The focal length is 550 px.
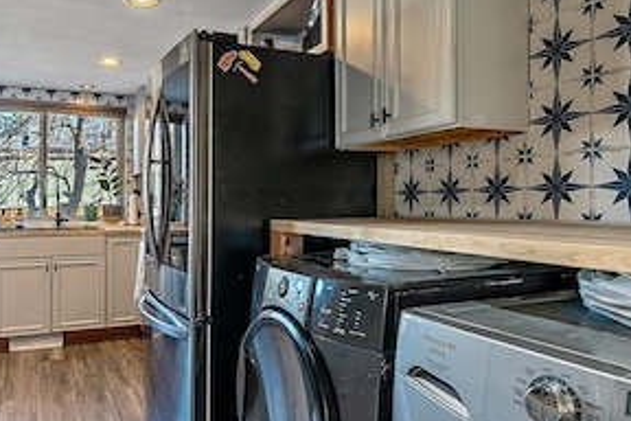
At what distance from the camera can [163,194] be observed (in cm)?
215

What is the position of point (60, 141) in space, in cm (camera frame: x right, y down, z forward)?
(-237, -63, 480)

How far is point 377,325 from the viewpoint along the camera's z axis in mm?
1160

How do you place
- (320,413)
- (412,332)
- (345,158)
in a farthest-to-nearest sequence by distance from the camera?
(345,158)
(320,413)
(412,332)

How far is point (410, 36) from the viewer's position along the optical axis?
1901 mm

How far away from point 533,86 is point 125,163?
13.2 feet

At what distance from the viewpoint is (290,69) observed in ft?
7.04

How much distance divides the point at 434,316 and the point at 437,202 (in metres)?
1.16

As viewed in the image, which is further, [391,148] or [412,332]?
[391,148]

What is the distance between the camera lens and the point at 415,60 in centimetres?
188

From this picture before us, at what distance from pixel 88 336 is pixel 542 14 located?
3.77 meters

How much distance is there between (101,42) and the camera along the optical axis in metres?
3.42

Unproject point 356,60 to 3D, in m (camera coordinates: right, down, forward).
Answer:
(0.13, -0.56, 2.14)

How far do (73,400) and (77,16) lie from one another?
7.08 feet

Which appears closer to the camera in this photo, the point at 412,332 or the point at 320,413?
the point at 412,332

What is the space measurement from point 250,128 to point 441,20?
72 cm

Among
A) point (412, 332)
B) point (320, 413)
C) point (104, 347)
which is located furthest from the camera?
point (104, 347)

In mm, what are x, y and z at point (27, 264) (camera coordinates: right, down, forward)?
(-2195, 406, 3886)

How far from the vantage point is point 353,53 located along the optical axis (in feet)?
7.08

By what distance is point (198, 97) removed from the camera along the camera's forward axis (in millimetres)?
1930

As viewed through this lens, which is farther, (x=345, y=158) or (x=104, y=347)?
(x=104, y=347)

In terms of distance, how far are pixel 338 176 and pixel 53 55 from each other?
8.36ft

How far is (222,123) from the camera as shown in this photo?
1.95m
